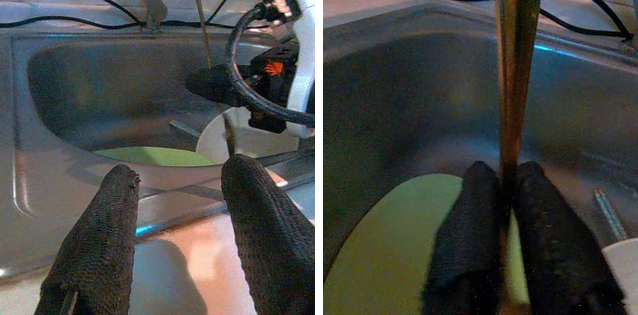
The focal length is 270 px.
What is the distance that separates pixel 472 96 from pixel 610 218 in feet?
0.749

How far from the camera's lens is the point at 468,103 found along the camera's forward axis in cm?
33.2

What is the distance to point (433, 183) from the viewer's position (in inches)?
12.11

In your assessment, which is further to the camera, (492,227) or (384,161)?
(384,161)

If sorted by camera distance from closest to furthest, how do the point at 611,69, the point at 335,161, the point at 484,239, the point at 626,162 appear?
the point at 484,239 < the point at 335,161 < the point at 611,69 < the point at 626,162

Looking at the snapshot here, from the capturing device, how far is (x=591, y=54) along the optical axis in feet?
0.935

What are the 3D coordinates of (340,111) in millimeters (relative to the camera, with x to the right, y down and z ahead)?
(-113, -37, 215)

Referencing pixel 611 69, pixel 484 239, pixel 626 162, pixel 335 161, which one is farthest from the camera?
pixel 626 162

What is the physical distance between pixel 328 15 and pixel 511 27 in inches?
10.84

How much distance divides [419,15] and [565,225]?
30.9 centimetres

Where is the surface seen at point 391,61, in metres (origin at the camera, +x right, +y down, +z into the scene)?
(-0.084, -0.091, 0.252)

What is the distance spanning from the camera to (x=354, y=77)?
22.2cm

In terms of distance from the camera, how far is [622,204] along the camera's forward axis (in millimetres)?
334

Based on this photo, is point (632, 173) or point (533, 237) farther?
point (632, 173)

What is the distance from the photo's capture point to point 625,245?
0.249 metres

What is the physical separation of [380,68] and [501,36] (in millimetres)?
208

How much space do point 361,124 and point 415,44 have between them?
100 millimetres

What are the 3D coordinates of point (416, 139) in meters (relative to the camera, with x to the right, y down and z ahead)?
(-0.076, -0.022, 0.317)

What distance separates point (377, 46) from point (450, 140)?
0.143 m

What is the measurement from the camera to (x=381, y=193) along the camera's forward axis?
0.290 m

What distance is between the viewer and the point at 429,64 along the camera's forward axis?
11.27 inches

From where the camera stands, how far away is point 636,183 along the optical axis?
332 mm

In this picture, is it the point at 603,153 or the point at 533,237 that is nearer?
the point at 533,237
